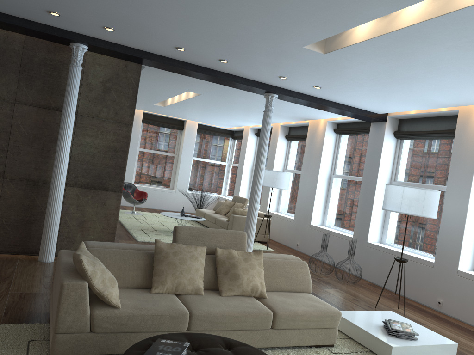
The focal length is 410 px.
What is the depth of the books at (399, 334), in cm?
418.5
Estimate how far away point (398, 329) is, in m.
4.18
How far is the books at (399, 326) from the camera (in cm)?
418.5
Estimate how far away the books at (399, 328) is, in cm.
418.5
